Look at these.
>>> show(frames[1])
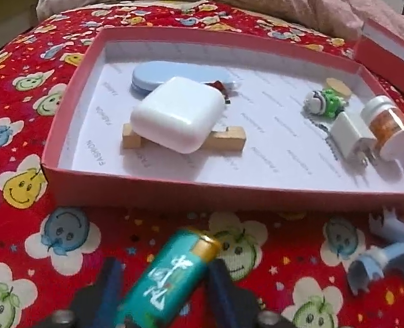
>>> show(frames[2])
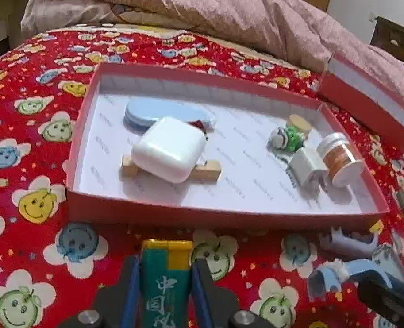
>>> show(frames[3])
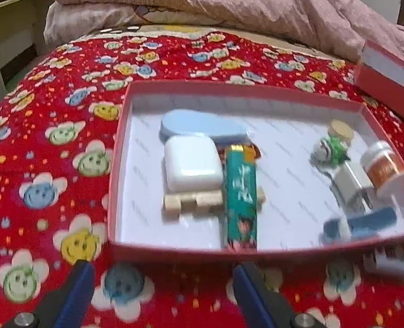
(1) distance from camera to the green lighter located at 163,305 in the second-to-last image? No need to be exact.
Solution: 11 cm from the camera.
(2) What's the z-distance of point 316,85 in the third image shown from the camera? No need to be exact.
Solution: 40 cm from the camera.
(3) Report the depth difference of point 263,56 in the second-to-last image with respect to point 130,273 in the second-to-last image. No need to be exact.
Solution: About 61 cm further away.
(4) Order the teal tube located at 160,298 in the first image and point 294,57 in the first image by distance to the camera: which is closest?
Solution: The teal tube located at 160,298 in the first image is the nearer one.
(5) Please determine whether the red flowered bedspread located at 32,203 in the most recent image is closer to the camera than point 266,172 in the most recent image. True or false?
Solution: true
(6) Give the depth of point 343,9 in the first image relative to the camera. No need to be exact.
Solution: Somewhere near 59 cm.
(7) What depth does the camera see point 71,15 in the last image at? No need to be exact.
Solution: Approximately 62 cm.
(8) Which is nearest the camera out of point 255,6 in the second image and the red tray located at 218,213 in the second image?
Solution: The red tray located at 218,213 in the second image is in front.
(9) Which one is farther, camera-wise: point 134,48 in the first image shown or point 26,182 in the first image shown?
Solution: The farther one is point 134,48 in the first image shown.
